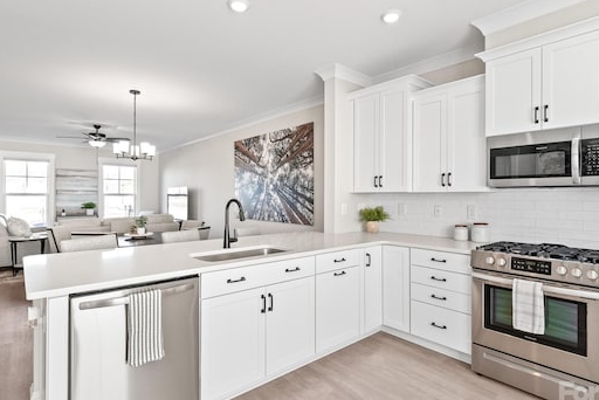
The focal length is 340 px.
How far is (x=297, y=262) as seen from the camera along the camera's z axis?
2.50m

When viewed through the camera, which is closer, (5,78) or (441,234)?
(441,234)

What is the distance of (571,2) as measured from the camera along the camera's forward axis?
7.58 ft

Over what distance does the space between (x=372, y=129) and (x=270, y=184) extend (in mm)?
2285

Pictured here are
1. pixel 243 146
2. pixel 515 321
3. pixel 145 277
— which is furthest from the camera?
pixel 243 146

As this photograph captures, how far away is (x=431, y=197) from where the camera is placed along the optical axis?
3496mm

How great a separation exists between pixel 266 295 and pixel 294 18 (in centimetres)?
209

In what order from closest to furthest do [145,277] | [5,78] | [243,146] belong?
[145,277]
[5,78]
[243,146]

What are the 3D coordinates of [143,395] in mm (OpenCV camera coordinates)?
(-794, 998, 1763)

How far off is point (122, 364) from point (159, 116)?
4948mm

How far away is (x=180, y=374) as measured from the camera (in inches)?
74.5

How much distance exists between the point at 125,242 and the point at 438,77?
14.0ft

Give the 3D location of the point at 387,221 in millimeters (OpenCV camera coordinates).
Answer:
(1003, 244, 3875)

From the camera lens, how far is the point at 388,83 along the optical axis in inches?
133

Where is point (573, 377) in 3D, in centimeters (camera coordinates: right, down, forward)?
(163, 105, 201)

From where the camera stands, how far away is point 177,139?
7979 mm

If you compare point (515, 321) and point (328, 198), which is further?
point (328, 198)

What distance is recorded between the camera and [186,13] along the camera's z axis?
103 inches

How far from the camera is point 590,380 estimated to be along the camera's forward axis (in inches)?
76.8

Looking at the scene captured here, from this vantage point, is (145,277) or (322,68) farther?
(322,68)

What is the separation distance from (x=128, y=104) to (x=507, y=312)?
5.29 m

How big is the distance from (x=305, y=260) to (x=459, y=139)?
1.69m

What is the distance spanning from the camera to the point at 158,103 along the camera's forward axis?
5.09m
